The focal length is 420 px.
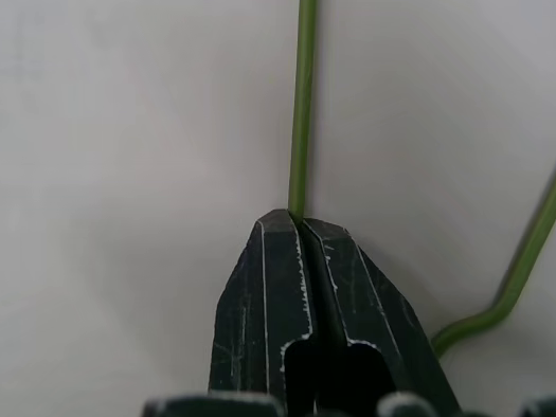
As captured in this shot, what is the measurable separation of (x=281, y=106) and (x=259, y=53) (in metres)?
0.013

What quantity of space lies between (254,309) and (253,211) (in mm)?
42

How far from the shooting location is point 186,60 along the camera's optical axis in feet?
0.328

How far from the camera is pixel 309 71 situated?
9.5cm

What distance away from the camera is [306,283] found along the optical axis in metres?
0.067

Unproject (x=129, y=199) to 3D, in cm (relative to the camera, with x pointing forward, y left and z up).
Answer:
(10.1, 3.6, 0.2)

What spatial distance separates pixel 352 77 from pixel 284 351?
0.215 feet

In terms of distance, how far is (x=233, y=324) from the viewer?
0.062m

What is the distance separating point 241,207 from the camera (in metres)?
0.103

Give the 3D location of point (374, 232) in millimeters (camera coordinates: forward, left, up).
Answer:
(100, -23, -6)

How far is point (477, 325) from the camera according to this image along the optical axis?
0.097 meters

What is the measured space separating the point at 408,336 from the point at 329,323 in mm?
11

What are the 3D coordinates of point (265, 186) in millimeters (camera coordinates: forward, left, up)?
(103, 3, 5)

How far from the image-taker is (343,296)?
6.5cm

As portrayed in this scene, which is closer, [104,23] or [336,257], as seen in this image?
[336,257]

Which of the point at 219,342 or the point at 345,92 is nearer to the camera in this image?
the point at 219,342

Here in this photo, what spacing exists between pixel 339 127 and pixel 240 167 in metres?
0.025

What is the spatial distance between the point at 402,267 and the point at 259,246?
0.042m

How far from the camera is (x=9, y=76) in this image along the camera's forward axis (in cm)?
10.3

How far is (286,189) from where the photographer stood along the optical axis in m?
0.104

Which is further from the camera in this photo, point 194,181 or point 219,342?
point 194,181
